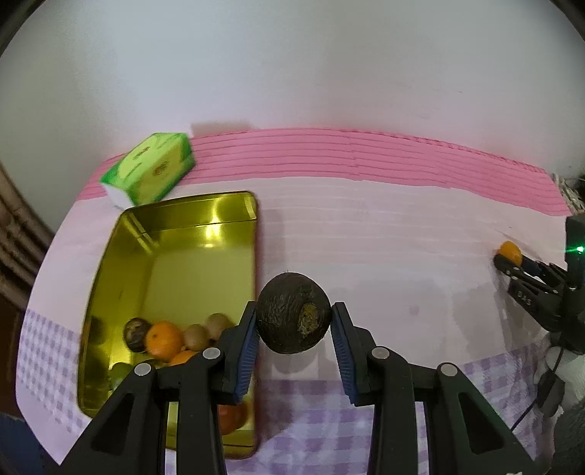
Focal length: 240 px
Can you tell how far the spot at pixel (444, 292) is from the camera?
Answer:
8.1 inches
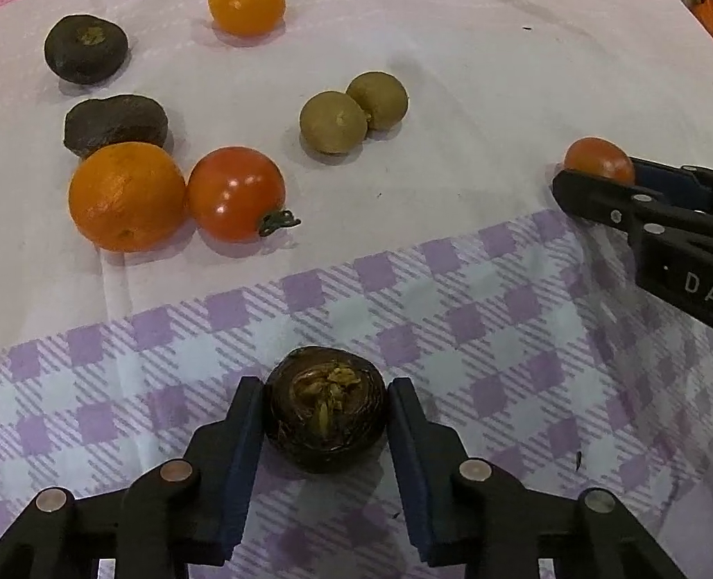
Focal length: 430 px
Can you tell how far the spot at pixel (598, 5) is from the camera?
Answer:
10.3 inches
